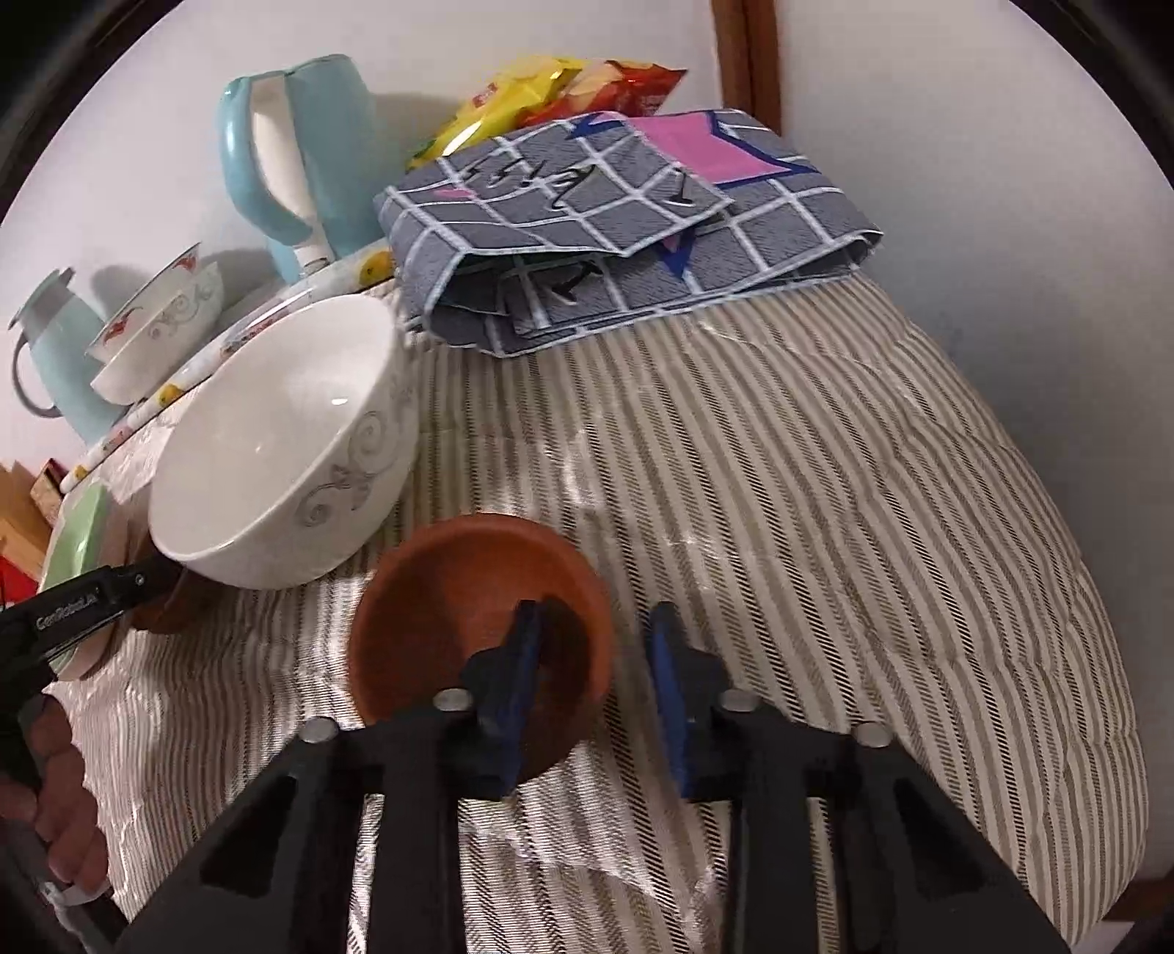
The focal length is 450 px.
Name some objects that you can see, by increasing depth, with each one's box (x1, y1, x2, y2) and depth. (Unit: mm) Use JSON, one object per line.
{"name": "brown bowl", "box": [348, 514, 614, 781], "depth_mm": 119}
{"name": "large white bowl", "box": [149, 295, 418, 589], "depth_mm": 164}
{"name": "gray checkered cloth", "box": [377, 110, 880, 356], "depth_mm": 167}

